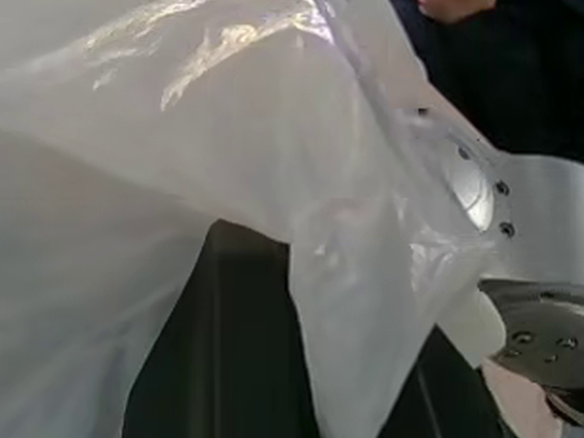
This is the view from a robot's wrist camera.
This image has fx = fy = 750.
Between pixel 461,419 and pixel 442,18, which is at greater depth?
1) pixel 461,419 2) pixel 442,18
2) pixel 442,18
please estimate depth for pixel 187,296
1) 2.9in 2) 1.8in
1) 2.9in
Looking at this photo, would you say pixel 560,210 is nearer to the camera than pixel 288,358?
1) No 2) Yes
1) No
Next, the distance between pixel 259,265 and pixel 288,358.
0.5in
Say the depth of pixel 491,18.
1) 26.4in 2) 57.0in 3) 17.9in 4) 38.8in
4) 38.8in
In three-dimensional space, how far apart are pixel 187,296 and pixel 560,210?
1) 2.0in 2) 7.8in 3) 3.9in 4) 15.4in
2) 7.8in
